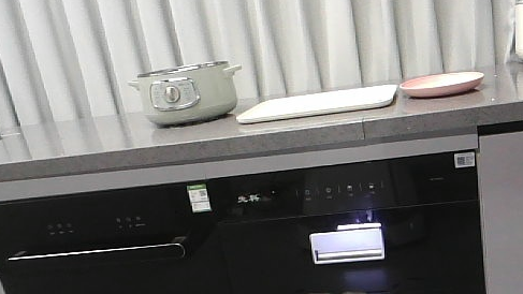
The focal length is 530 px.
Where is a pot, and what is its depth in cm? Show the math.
Pixel: (184, 93)
Edge pixels: (142, 99), (234, 87)
Apparent size = √((234 - 142)² + (99 - 87)²) = 93 px
True size ≈ 25.0 cm
Distance from the camera = focal length × true size / apparent size = 530 × 25.0 / 93 = 142.5 cm
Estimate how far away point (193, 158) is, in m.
1.162
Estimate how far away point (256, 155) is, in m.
1.148
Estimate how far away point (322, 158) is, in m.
1.136
